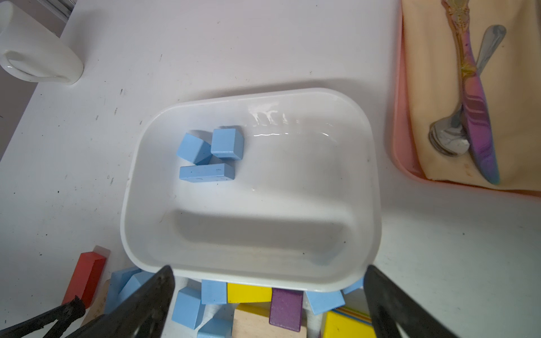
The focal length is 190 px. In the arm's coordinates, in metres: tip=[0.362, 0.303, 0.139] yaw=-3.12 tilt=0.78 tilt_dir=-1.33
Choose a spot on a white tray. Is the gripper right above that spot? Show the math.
White tray: at (284, 228)
Where the gripper would land: (293, 250)
Offset right in the picture: about -0.010 m
Offset up in the picture: about 0.021 m
Picture right, in the arm's axes = (cos(yaw), sin(yaw)) = (cos(-3.12), sin(-3.12)) = (-1.000, -0.022)
Picture up, in the arm's axes = (-sin(yaw), cos(yaw)) = (0.022, -1.000)
Move = offset right * picture right + offset up * picture up = -0.010 * (-1.000, -0.022) + 0.021 * (0.022, -1.000) = (0.010, -0.021) m
Target = tip + move = (0.362, 0.303) + (0.010, -0.021) = (0.372, 0.282) m
Distance to move = sqrt(0.010^2 + (-0.021)^2) = 0.023 m
Lined up (within 0.02 m)? 0.023 >= 0.02, so no
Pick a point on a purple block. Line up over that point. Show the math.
Purple block: at (286, 303)
Where the gripper would land: (293, 250)
Offset right in the picture: about -0.006 m
Offset up in the picture: about -0.042 m
Picture right, in the arm's axes = (cos(yaw), sin(yaw)) = (cos(-3.12), sin(-3.12)) = (-1.000, -0.022)
Picture up, in the arm's axes = (-sin(yaw), cos(yaw)) = (0.022, -1.000)
Move = offset right * picture right + offset up * picture up = -0.006 * (-1.000, -0.022) + (-0.042) * (0.022, -1.000) = (0.005, 0.042) m
Target = tip + move = (0.362, 0.303) + (0.005, 0.042) = (0.367, 0.345) m
Distance to move = sqrt(0.005^2 + 0.042^2) = 0.042 m
Already lined up (within 0.02 m)? 0.042 >= 0.02, so no
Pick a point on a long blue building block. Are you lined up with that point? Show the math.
Long blue building block: at (211, 173)
Where the gripper would land: (293, 250)
Offset right in the picture: about -0.090 m
Offset up in the picture: about 0.079 m
Picture right, in the arm's axes = (cos(yaw), sin(yaw)) = (cos(-3.12), sin(-3.12)) = (-1.000, -0.022)
Picture up, in the arm's axes = (-sin(yaw), cos(yaw)) = (0.022, -1.000)
Move = offset right * picture right + offset up * picture up = -0.090 * (-1.000, -0.022) + 0.079 * (0.022, -1.000) = (0.092, -0.077) m
Target = tip + move = (0.362, 0.303) + (0.092, -0.077) = (0.454, 0.226) m
Distance to move = sqrt(0.092^2 + (-0.077)^2) = 0.120 m
Lined up (within 0.02 m)? 0.120 >= 0.02, so no
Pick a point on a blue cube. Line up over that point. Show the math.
Blue cube: at (188, 310)
Where the gripper would land: (293, 250)
Offset right in the picture: about -0.116 m
Offset up in the picture: about -0.061 m
Picture right, in the arm's axes = (cos(yaw), sin(yaw)) = (cos(-3.12), sin(-3.12)) = (-1.000, -0.022)
Picture up, in the arm's axes = (-sin(yaw), cos(yaw)) = (0.022, -1.000)
Move = offset right * picture right + offset up * picture up = -0.116 * (-1.000, -0.022) + (-0.061) * (0.022, -1.000) = (0.115, 0.064) m
Target = tip + move = (0.362, 0.303) + (0.115, 0.064) = (0.477, 0.367) m
Distance to move = sqrt(0.115^2 + 0.064^2) = 0.132 m
Already lined up (within 0.02 m)? 0.132 >= 0.02, so no
